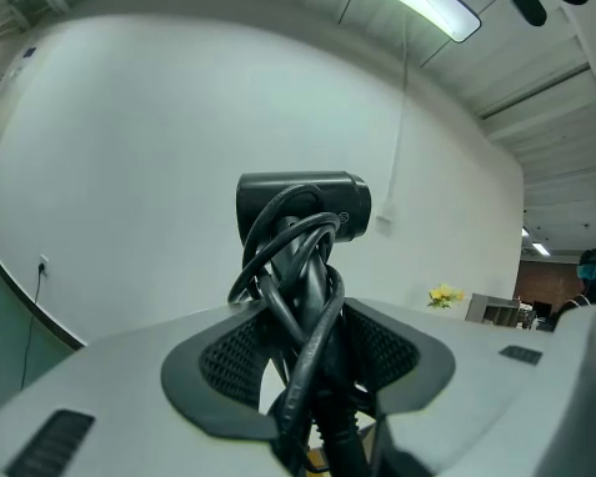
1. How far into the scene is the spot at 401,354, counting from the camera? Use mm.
Roughly 68 mm from the viewpoint.
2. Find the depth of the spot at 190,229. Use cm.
Maybe 75.9 cm.
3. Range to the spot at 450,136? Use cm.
Looks like 99.5 cm.
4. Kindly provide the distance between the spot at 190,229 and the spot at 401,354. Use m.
About 0.860 m apart.
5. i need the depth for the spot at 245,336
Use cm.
Around 9.1 cm.
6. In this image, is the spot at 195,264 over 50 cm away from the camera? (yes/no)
yes
